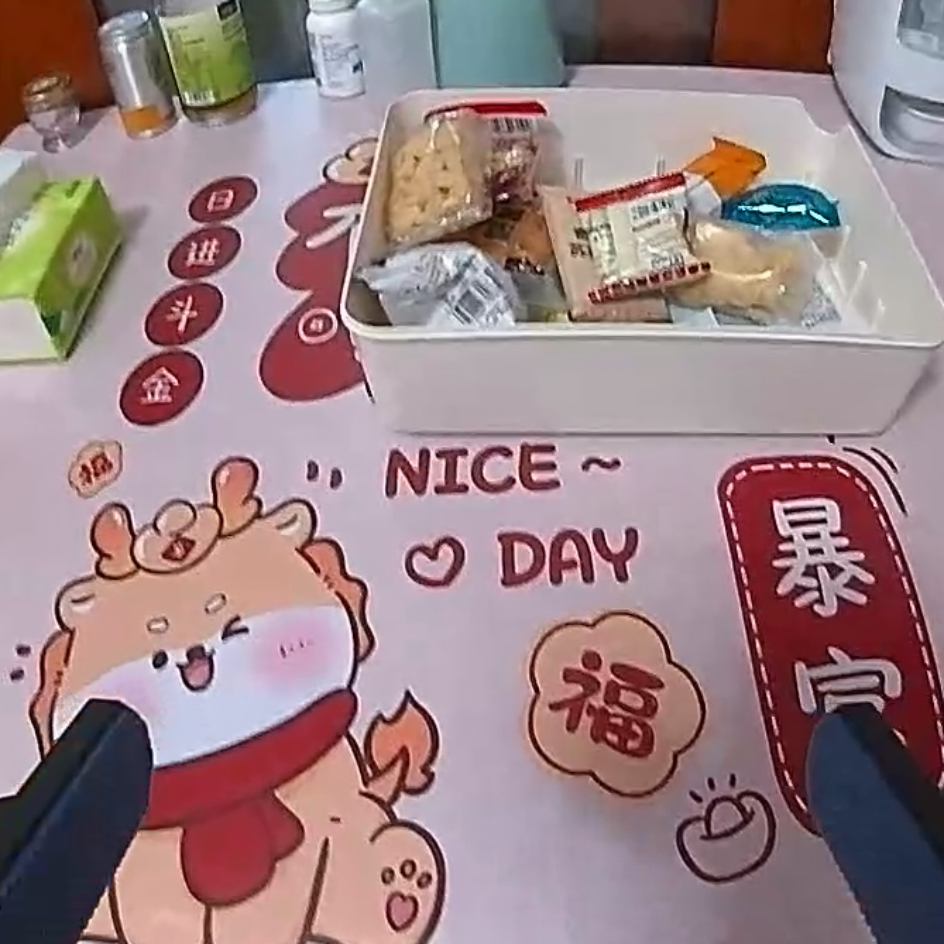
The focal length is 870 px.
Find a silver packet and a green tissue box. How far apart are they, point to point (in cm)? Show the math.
Silver packet: pixel (440, 287), depth ~ 45.7 cm
Green tissue box: pixel (30, 273), depth ~ 50.4 cm
Difference in the image plane ~ 27.2 cm
Depth difference = 50.4 - 45.7 = 4.7 cm
Distance = sqrt(difference in the image plane**2 + depth difference**2) = sqrt(27.2**2 + 4.7**2) = 27.6 cm
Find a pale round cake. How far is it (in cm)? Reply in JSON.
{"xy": [742, 273], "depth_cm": 47.2}
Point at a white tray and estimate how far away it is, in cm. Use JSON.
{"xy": [645, 374], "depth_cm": 42.8}
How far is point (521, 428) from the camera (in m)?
0.47
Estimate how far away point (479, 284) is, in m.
0.45
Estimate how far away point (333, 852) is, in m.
0.34
